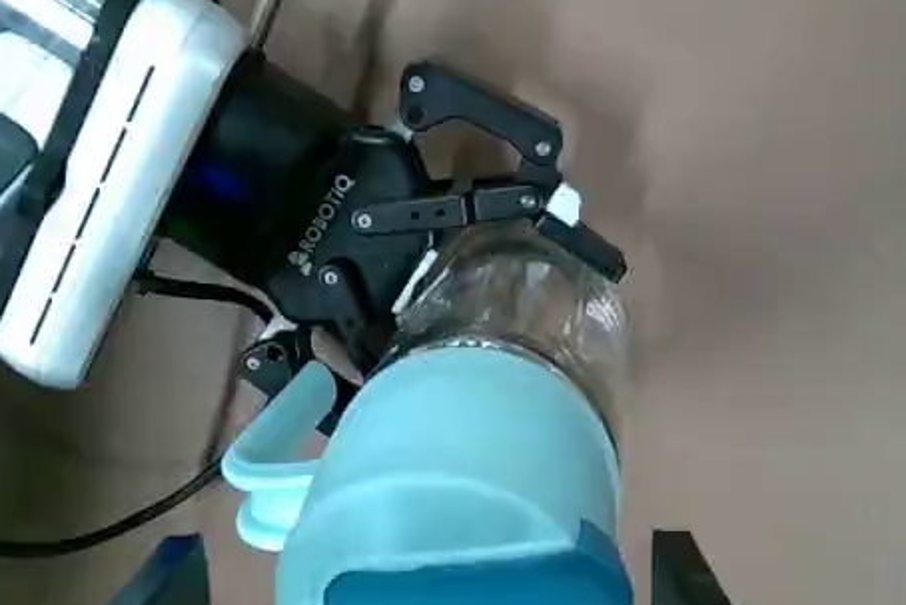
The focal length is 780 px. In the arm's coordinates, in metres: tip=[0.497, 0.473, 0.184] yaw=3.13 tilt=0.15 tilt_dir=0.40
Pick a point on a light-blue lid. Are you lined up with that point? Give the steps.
Light-blue lid: at (446, 558)
Spot straight below the gripper: (435, 541)
Offset right in the image ≈ 0.007 m
Offset up in the image ≈ 0.012 m (as if seen from straight overhead; perspective puts the point's pixel below the landing spot)
Image right, in the arm's axes = (cos(yaw), sin(yaw)) = (cos(3.13), sin(3.13)) = (-1.000, 0.012)
Image up, in the arm's axes = (-sin(yaw), cos(yaw)) = (-0.012, -1.000)
Move = offset right × image right + offset up × image up = 0.007 × (-1.000, 0.012) + 0.012 × (-0.012, -1.000) = (-0.007, -0.012) m
New position = tip + move = (0.497, 0.473) + (-0.007, -0.012) = (0.490, 0.461) m
Distance to move = √((-0.007)² + (-0.012)²) = 0.014 m
Lined up (within 0.02 m)? 0.014 < 0.02, so yes
